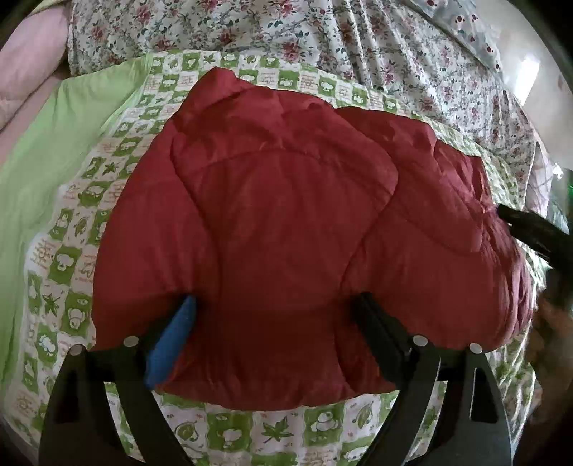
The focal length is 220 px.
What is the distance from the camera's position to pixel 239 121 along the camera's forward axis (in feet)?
0.47

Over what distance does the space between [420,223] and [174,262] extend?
0.16m

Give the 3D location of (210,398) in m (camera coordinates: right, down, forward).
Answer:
(-0.035, 0.086, 0.089)

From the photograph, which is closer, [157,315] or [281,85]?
[157,315]

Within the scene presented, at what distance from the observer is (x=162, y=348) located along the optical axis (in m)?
0.07

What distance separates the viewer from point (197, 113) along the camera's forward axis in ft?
0.50

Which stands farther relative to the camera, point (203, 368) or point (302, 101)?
point (302, 101)

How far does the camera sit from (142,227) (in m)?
0.10

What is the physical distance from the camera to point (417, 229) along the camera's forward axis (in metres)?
0.13

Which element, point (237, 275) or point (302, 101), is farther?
point (302, 101)

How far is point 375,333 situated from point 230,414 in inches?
5.37

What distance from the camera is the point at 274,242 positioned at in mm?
111

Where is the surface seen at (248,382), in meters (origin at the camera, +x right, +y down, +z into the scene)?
(-0.014, 0.072, 0.090)

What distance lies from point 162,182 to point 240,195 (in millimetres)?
51

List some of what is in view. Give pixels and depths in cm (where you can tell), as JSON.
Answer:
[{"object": "pink pillow", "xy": [28, 72]}, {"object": "floral quilt", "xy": [286, 32]}, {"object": "red padded jacket", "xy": [286, 214], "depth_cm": 11.8}, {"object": "green-and-white patterned sheet", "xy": [82, 200]}]

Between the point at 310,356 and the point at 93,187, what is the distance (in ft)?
0.96

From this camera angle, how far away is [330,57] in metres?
0.34

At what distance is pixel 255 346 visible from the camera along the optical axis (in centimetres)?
9.5
